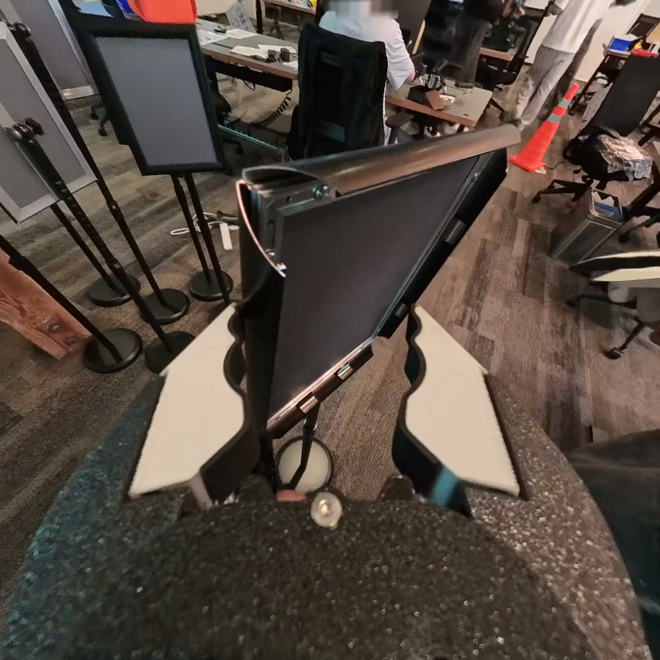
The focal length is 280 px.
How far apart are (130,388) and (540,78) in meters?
4.659

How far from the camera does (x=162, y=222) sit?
6.373 ft

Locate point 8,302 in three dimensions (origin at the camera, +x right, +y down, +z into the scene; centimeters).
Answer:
(-120.9, -10.3, 104.0)

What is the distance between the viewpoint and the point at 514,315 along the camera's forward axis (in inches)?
69.29

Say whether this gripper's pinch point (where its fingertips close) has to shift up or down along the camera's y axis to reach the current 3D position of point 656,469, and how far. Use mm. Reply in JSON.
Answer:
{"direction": "down", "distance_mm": 165}

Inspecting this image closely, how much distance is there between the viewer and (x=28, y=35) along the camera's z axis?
0.710 metres

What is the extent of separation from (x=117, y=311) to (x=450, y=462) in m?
1.840

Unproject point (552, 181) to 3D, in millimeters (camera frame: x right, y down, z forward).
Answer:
(2172, -1445, 2697)

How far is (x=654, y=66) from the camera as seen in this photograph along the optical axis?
2024 mm

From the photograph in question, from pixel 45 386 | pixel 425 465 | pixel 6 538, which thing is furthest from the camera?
pixel 45 386

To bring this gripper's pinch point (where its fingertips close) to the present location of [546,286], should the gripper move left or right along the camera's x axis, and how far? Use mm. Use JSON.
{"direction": "right", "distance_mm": 1518}

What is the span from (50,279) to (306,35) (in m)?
1.866

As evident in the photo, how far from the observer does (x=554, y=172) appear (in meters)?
3.076

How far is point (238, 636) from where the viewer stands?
0.038 m

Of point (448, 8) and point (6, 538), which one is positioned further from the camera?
point (448, 8)

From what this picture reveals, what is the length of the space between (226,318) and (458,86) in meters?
2.760

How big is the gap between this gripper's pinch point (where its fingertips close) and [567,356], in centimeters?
201.3

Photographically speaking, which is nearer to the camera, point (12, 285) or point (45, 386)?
point (12, 285)

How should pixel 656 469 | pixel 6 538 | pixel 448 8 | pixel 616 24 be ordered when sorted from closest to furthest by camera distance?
1. pixel 656 469
2. pixel 6 538
3. pixel 448 8
4. pixel 616 24

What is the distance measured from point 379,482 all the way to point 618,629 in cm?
125.9

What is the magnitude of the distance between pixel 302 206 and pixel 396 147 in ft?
0.202

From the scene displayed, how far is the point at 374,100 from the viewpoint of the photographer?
1331mm

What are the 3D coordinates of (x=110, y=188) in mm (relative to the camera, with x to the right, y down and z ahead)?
(-1670, -1081, 2111)

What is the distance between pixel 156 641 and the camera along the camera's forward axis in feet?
0.123

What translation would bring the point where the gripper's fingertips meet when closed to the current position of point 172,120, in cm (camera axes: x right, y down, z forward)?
(-43.1, -55.7, 60.2)

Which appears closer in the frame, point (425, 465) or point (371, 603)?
point (371, 603)

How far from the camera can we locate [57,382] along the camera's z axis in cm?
124.5
